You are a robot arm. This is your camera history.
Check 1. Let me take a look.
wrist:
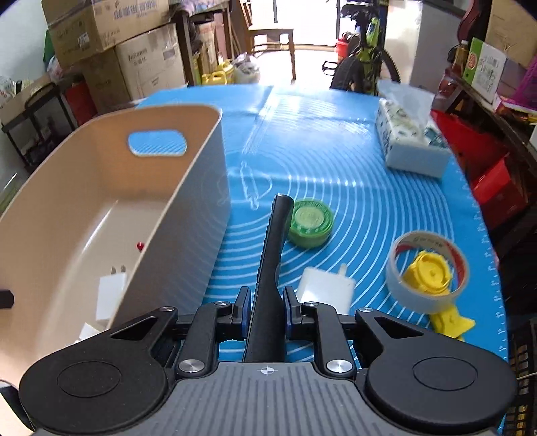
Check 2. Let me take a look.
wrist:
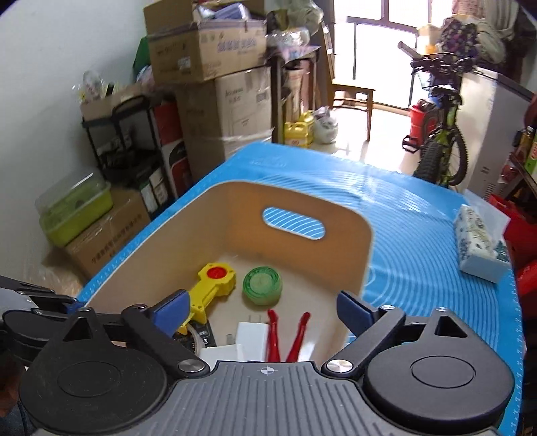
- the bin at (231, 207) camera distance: 322 millimeters
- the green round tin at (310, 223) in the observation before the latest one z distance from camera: 234 millimeters
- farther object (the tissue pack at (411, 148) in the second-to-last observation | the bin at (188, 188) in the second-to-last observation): the tissue pack
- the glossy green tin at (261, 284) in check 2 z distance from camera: 304 millimeters
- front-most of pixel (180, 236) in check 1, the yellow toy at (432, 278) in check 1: pixel (180, 236) in check 1
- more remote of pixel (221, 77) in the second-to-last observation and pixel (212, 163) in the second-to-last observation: pixel (221, 77) in the second-to-last observation
